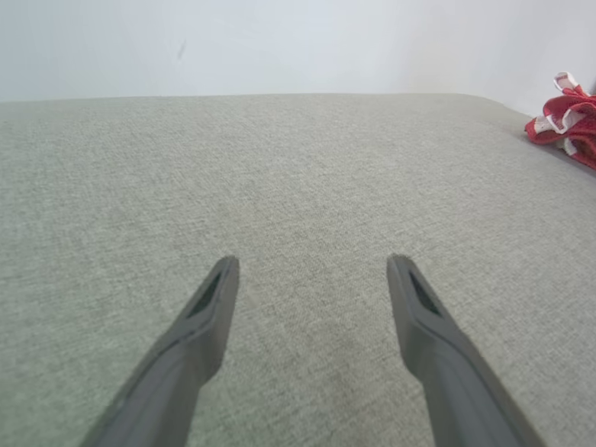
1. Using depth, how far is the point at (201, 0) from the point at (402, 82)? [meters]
~0.382 m
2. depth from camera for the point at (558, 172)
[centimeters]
Around 29.8 cm.
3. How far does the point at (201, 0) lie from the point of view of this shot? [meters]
I'd estimate 0.424 m.
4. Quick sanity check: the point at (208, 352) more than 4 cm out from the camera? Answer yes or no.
yes
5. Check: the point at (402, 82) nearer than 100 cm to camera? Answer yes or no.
yes
